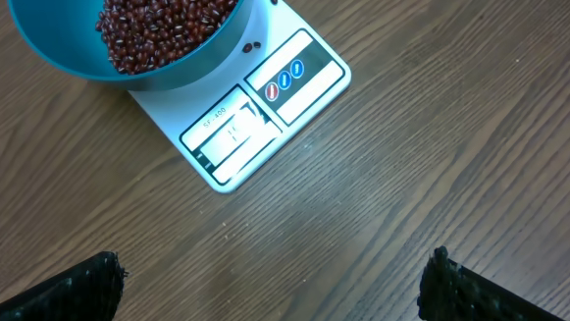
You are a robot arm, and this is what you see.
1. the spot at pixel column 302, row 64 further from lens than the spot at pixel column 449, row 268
Yes
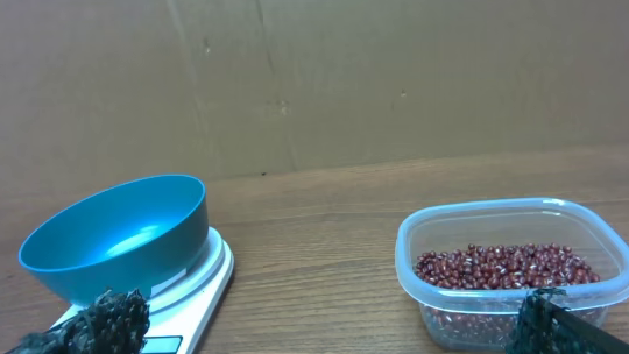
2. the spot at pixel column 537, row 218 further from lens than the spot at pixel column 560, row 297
Yes
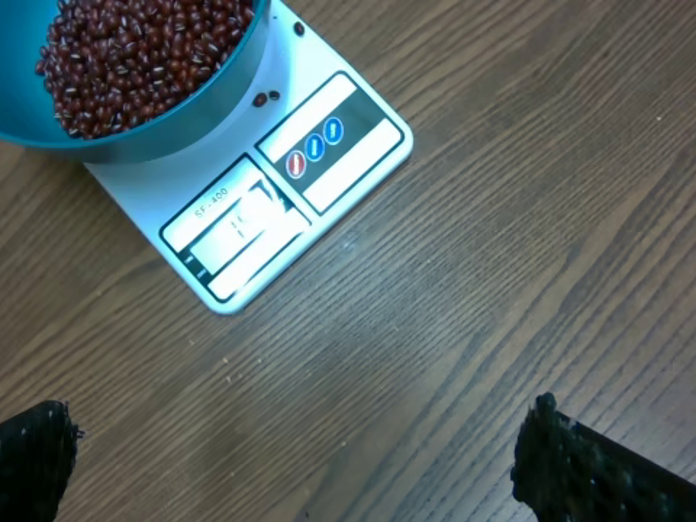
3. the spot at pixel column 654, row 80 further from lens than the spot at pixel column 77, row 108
Yes
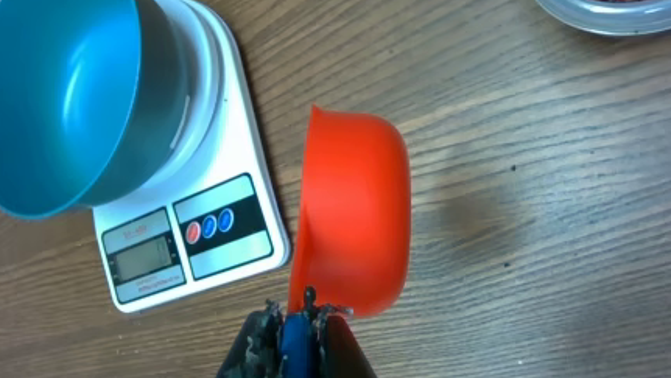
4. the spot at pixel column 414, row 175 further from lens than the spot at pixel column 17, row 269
No
